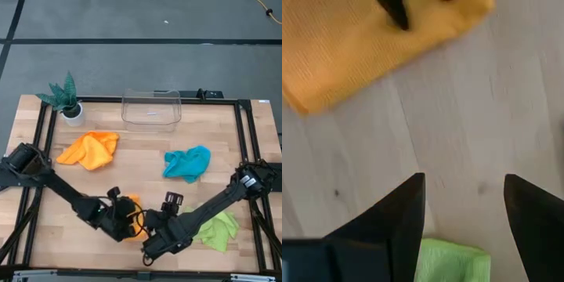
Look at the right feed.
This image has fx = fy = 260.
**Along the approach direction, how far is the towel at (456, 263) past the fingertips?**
0.063 metres

